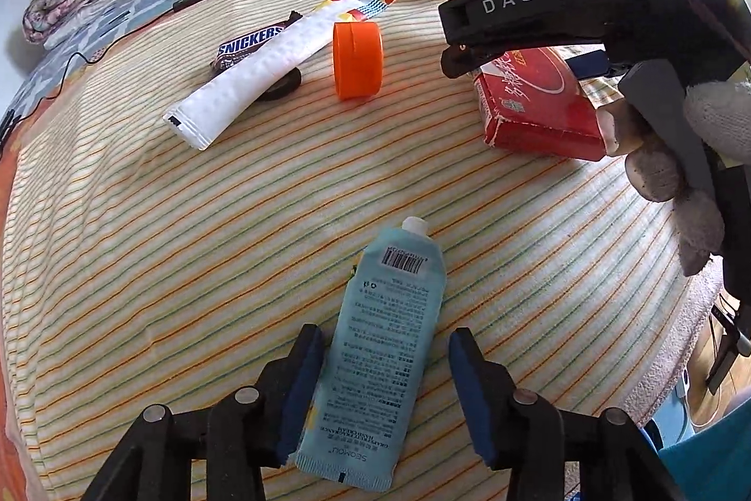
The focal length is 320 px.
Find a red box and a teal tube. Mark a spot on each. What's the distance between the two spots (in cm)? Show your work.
Red box: pixel (535, 107), depth ~ 13.6 cm
Teal tube: pixel (366, 391), depth ~ 10.7 cm
Difference in the image plane ~ 14.6 cm
Depth difference = 13.6 - 10.7 = 2.9 cm
Straight-line distance = sqrt(difference in the image plane**2 + depth difference**2) = sqrt(14.6**2 + 2.9**2) = 14.9 cm
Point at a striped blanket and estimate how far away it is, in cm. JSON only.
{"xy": [162, 268], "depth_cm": 12.7}
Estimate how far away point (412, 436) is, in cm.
10.7
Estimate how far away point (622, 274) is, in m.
0.14
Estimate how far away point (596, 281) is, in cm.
13.3
